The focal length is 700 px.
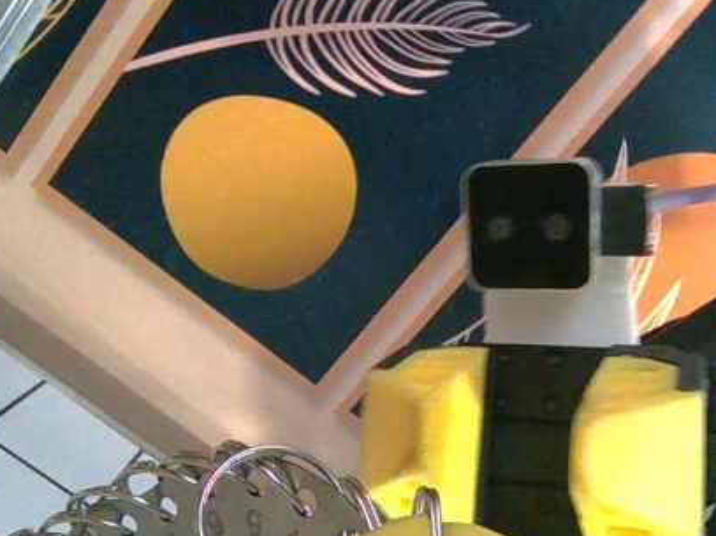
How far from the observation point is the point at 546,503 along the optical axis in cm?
20.4

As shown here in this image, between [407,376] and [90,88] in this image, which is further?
[90,88]

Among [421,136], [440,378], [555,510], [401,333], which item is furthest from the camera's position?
[401,333]

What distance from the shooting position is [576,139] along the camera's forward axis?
0.610 m

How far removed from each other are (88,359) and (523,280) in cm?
57.6

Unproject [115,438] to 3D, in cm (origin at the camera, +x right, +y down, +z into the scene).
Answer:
(-20.6, 14.6, 60.8)

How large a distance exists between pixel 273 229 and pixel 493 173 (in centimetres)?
44.6

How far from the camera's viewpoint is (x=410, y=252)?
64.9cm

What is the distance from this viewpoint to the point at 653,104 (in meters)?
0.596

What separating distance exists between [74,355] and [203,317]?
134mm

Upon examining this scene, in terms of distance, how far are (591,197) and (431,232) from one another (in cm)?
42.9

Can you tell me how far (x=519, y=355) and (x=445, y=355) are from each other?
0.110 feet

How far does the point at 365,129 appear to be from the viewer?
2.056 ft

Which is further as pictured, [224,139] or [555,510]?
[224,139]

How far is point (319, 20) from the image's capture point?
0.609 m

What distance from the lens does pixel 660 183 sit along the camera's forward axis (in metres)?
0.610

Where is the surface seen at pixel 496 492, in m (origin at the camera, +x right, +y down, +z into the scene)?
(0.043, 0.070, 0.210)

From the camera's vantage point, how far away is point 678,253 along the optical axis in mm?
624

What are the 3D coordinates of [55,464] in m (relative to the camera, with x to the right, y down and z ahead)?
(-0.228, 0.150, 0.540)

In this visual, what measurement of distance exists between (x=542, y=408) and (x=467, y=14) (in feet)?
1.523

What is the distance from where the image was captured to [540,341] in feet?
0.763

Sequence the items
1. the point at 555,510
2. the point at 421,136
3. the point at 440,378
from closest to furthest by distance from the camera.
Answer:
the point at 440,378 → the point at 555,510 → the point at 421,136
